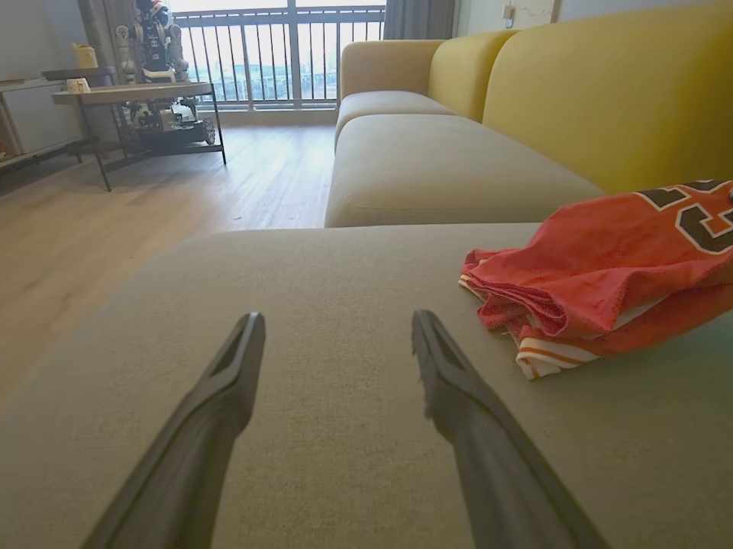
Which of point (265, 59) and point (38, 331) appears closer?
point (38, 331)

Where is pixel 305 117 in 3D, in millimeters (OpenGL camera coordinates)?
(-593, 1537, -3661)

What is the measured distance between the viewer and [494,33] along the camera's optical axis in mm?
1692

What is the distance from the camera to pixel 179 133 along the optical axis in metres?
2.552

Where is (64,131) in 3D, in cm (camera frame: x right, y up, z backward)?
(-185.1, 88.7, -213.9)

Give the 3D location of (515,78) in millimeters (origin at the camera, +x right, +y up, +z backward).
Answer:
(507, 669, -1331)

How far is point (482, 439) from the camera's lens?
0.069 metres

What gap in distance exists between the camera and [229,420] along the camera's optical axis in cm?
7.4

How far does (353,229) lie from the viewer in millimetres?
520

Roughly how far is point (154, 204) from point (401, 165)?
52.01 inches

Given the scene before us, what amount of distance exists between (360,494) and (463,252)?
0.953ft

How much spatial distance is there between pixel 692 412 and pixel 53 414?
1.413ft

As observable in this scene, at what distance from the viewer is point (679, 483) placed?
0.208 m

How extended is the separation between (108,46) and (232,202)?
85.64 inches

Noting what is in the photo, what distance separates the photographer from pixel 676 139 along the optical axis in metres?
0.676

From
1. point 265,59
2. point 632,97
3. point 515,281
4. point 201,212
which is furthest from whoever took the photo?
point 265,59

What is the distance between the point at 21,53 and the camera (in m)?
2.170

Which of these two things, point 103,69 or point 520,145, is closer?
point 520,145

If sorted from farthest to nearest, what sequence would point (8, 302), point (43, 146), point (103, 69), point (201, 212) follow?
point (103, 69)
point (43, 146)
point (201, 212)
point (8, 302)

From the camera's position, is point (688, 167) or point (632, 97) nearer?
point (688, 167)

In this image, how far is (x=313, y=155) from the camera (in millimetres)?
2510

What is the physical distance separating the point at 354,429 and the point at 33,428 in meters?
0.222

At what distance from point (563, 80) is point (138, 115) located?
2675 mm
